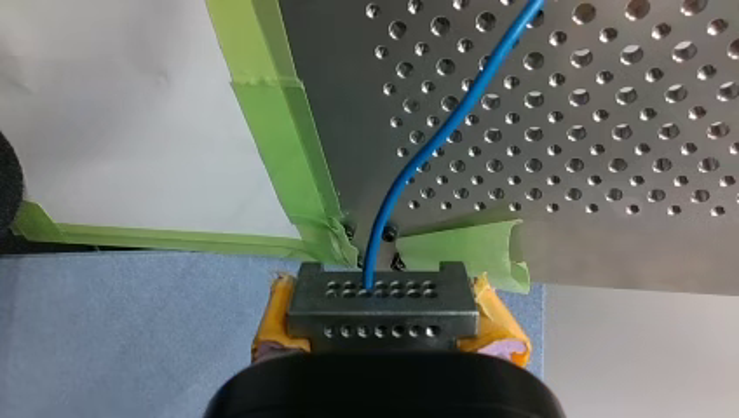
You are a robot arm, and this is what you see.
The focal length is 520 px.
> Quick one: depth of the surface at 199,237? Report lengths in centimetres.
Estimated at 43 cm.
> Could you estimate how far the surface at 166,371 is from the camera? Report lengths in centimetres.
53 cm from the camera.
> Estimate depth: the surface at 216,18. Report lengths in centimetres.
Its depth is about 27 cm.
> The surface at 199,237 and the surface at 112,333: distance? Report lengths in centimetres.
roughly 17 cm
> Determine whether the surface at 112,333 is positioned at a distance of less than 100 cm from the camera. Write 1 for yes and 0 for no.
1
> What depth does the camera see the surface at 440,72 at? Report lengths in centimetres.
Estimated at 26 cm.
